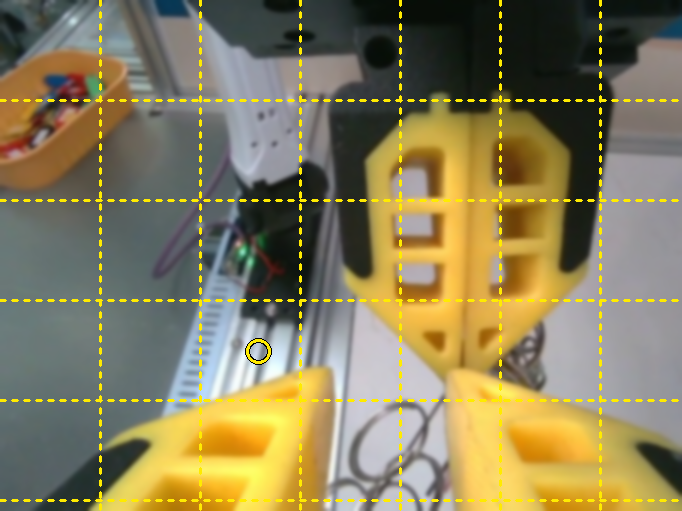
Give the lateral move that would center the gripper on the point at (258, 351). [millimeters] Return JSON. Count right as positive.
{"right_mm": -136}
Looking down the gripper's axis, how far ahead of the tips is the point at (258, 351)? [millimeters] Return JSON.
{"value_mm": 312}
